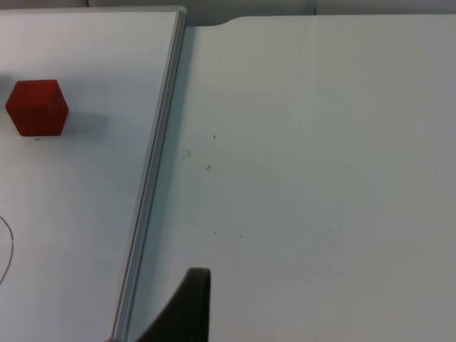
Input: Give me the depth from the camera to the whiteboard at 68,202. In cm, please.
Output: 48.1 cm
